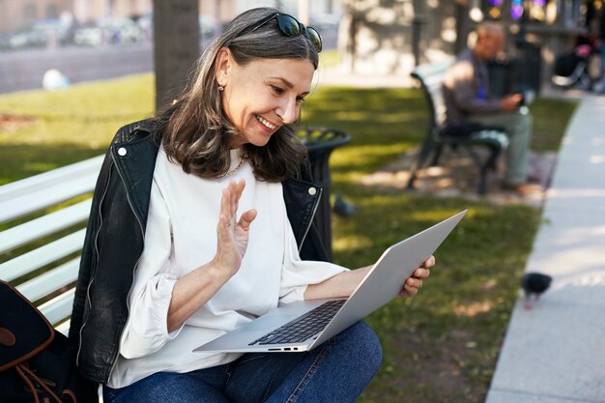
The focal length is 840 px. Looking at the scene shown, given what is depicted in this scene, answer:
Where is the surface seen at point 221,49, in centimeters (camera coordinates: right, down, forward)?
(-22, -42, 230)

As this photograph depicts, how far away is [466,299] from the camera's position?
4812mm

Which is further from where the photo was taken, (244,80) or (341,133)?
(341,133)

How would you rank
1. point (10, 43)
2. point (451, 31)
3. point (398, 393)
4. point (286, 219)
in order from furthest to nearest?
1. point (10, 43)
2. point (451, 31)
3. point (398, 393)
4. point (286, 219)

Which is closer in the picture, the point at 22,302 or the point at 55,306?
the point at 22,302

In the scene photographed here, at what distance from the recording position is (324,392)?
2.20 m

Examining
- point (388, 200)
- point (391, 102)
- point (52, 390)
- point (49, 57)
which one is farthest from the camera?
point (49, 57)

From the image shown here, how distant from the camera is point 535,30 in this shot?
16.7 m

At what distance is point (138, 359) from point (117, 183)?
474mm

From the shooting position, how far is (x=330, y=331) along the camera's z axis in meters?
2.12

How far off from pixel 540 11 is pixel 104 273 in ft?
53.2

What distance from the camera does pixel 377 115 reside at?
11.5 m

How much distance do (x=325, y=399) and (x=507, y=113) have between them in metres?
5.76

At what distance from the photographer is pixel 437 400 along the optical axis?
3633 mm

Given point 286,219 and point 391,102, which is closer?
point 286,219

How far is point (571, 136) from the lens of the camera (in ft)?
33.7

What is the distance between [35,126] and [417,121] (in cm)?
485

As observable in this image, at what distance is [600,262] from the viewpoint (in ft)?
18.0

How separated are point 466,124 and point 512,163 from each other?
0.62 m

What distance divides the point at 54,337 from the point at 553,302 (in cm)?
333

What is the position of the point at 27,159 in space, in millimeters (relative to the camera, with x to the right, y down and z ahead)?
(-2452, -371, 7496)

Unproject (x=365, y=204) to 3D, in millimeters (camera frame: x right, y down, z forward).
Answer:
(512, 23, 6805)

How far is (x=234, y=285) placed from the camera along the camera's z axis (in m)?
2.40
